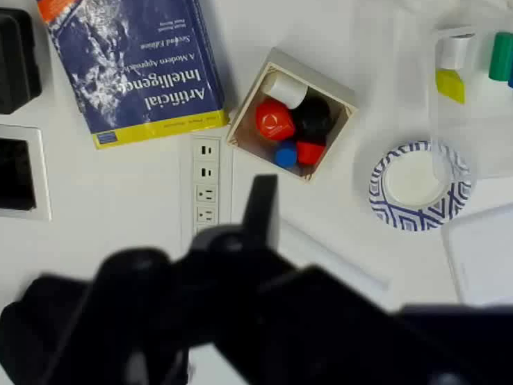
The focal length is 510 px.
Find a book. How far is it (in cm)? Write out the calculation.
Pixel: (149, 23)
Endpoints: (61, 63), (204, 25)
Apparent size = sqrt((204 - 61)^2 + (63 - 25)^2) = 148 px
Actual size ≈ 19.0 cm
Distance from the camera = focal length * actual size / apparent size = 510 * 19.0 / 148 = 65.5 cm
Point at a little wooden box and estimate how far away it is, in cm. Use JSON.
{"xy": [315, 80], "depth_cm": 69.0}
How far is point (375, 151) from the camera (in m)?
0.767
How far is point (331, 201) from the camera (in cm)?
80.4
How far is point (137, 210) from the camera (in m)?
0.811
